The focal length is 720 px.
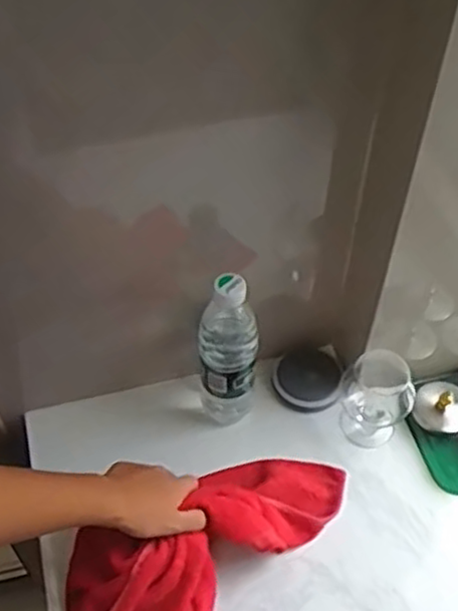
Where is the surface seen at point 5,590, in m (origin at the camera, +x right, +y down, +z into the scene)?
(-0.494, 0.631, 1.546)

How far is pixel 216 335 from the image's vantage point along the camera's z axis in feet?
2.486

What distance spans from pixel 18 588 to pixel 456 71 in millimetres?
1410

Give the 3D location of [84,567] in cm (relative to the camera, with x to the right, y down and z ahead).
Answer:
(-14.8, 27.0, 72.4)

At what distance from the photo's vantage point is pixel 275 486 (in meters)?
0.801

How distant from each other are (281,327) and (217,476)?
0.223 metres

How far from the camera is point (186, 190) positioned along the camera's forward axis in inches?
42.56

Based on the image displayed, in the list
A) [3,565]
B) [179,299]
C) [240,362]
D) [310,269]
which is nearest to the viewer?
[240,362]

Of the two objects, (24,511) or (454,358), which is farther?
(454,358)

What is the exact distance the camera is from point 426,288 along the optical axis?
3.202 ft

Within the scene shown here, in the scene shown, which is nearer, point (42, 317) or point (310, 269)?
point (42, 317)

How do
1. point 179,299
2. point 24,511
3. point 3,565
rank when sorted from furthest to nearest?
point 3,565 > point 179,299 > point 24,511

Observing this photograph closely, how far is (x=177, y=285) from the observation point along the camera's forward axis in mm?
851

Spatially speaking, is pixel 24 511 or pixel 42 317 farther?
pixel 42 317

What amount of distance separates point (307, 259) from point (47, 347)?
0.369m

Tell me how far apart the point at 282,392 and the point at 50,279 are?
0.313m

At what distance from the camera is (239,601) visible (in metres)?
0.737

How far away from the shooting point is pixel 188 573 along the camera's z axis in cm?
70.2

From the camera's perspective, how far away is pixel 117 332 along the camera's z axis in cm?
87.8

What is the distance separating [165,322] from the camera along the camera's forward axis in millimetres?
876

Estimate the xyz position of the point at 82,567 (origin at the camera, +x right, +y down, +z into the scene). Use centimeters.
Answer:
(-15.0, 27.0, 72.4)

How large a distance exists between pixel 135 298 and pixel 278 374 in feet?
0.666

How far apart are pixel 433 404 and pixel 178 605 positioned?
1.250 ft
